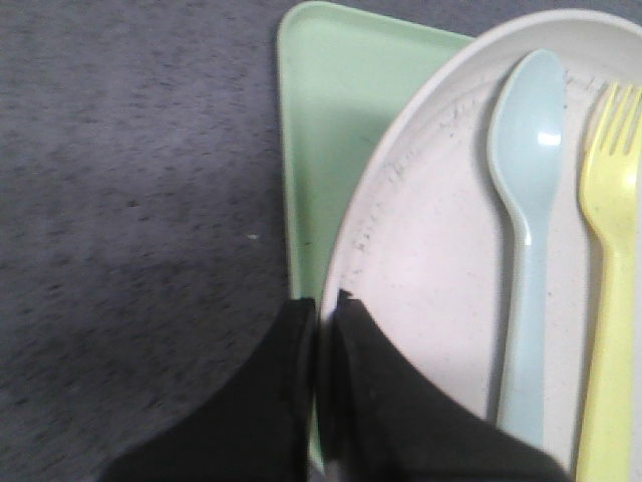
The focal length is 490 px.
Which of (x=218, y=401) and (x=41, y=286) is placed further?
(x=41, y=286)

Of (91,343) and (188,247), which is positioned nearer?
(91,343)

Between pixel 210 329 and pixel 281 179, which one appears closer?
pixel 210 329

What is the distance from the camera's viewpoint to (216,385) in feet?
0.74

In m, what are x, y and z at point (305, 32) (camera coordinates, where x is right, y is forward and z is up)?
(-0.010, 0.311, 0.117)

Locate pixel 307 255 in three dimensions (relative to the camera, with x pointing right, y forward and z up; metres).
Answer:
(-0.008, 0.266, -0.020)

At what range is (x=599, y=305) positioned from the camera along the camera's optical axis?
18.4 cm

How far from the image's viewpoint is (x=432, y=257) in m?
0.15

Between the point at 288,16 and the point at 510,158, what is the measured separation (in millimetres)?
186

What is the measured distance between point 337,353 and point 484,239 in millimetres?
82

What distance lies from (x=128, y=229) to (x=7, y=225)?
0.05m

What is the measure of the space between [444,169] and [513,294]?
49mm

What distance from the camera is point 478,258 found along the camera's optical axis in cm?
16.3

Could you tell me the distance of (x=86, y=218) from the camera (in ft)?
0.73

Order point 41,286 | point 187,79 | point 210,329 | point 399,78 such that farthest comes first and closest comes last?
1. point 399,78
2. point 187,79
3. point 210,329
4. point 41,286

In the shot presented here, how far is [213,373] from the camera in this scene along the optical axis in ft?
0.75

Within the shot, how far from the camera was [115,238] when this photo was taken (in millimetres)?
227

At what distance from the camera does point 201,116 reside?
0.26 m

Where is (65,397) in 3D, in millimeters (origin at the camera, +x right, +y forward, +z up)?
(-103, 200, -72)

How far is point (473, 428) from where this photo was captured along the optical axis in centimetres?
6.7

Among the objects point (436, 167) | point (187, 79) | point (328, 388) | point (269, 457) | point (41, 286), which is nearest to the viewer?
point (269, 457)

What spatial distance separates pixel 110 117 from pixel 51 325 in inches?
3.97
